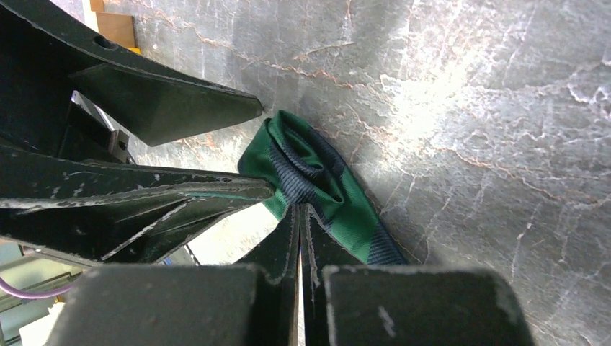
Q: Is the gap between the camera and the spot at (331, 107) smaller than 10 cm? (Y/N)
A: N
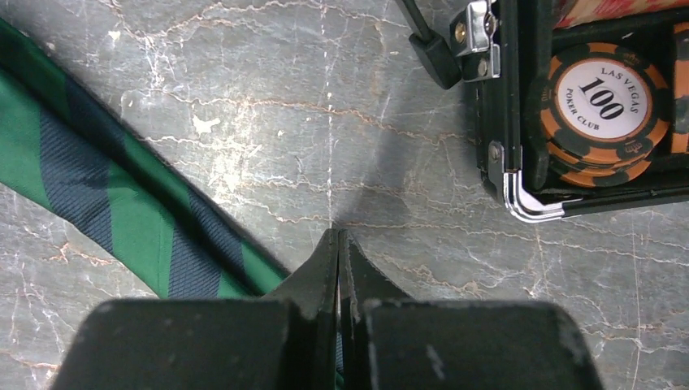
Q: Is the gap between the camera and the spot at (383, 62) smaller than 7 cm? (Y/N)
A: N
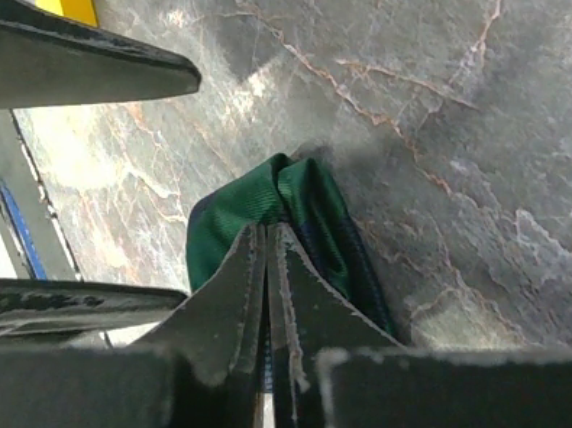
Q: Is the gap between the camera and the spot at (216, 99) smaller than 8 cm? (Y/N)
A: N
